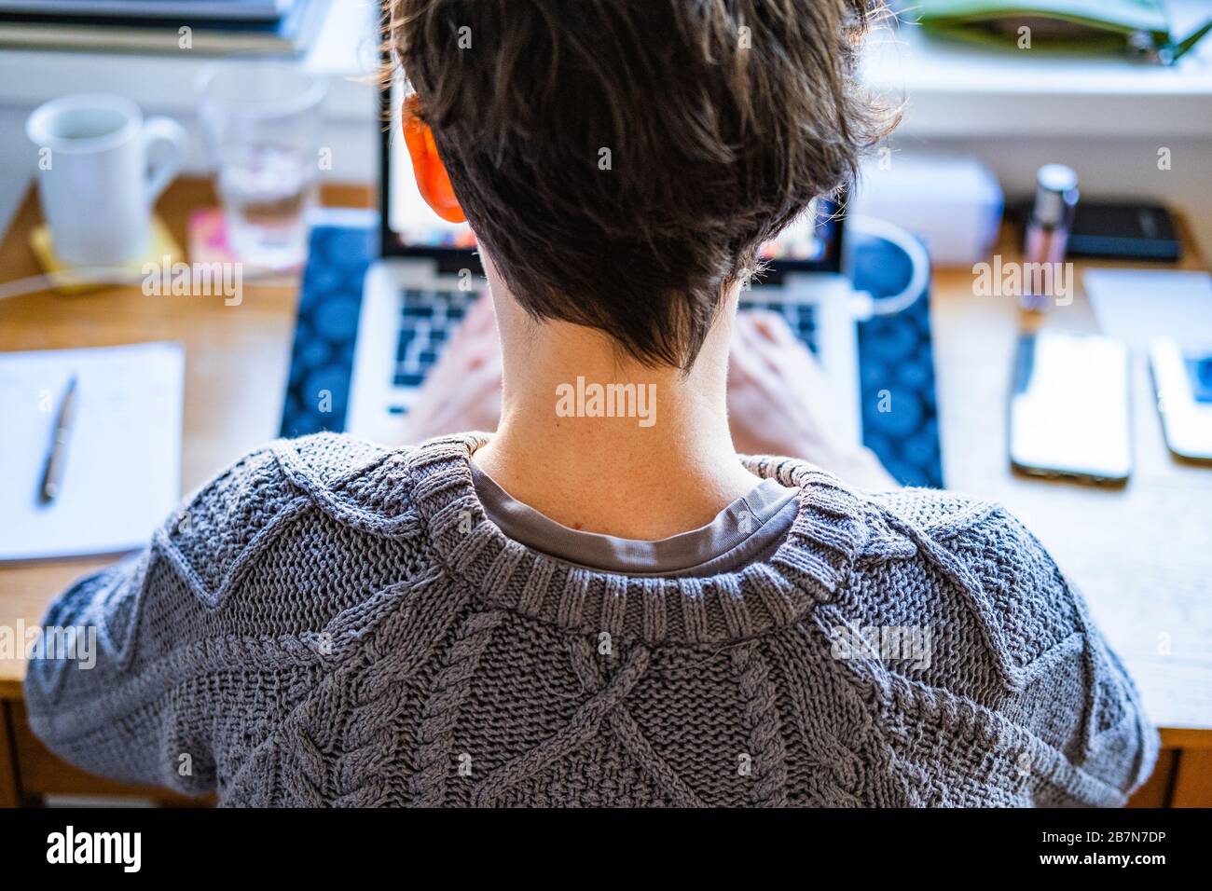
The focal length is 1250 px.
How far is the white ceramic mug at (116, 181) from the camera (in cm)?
126.5
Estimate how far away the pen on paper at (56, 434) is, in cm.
108.7
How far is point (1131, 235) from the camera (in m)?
1.357
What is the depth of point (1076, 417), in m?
1.152
